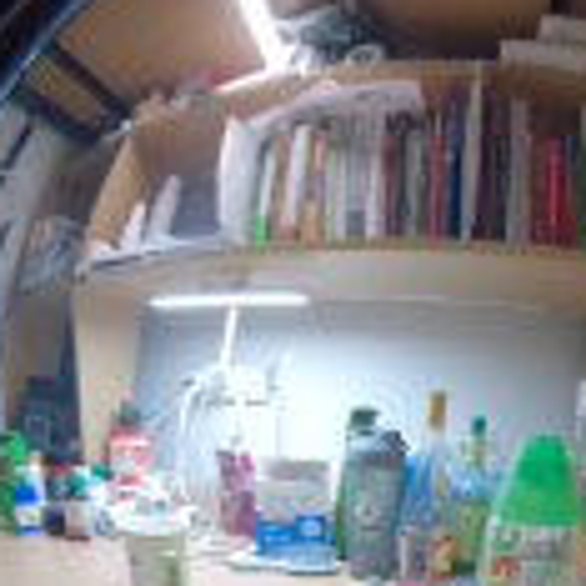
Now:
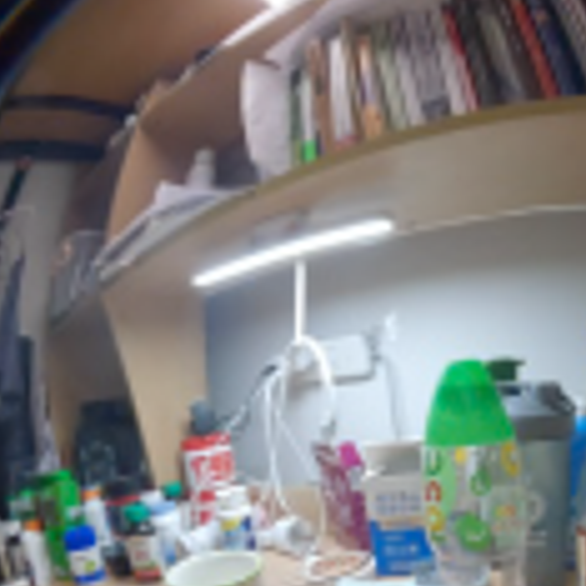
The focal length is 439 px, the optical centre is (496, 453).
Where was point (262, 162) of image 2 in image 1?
[225, 224]
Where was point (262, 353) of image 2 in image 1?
[183, 366]
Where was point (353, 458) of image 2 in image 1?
[247, 464]
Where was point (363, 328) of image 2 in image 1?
[265, 362]
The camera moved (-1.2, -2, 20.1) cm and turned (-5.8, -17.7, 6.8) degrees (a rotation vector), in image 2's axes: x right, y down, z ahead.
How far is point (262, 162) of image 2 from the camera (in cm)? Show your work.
Same point in image 1: (225, 224)
Lens distortion: too large to triangulate
Estimated depth ≈ 36.1 cm
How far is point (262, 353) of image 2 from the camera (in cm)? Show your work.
Same point in image 1: (183, 366)
Lens distortion: too large to triangulate
Estimated depth ≈ 78.8 cm
